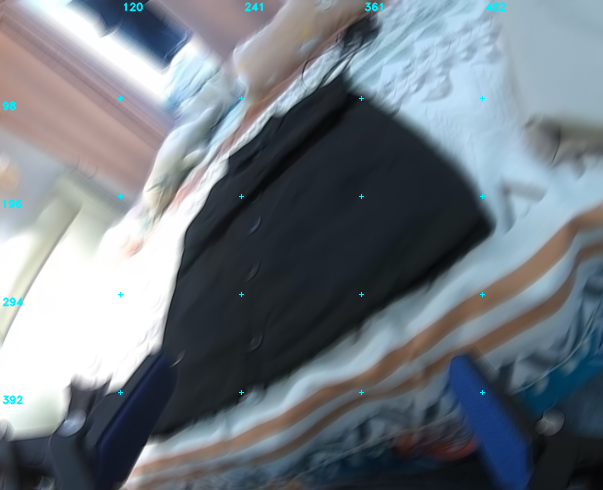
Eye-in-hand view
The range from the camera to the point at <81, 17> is 1.49 m.
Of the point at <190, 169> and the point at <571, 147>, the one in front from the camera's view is the point at <571, 147>.
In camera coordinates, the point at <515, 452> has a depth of 0.06 m.
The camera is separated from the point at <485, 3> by 0.45 m.
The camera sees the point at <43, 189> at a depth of 1.67 m.
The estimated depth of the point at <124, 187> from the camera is 1.91 m.
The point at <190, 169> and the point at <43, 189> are 1.10 m apart.
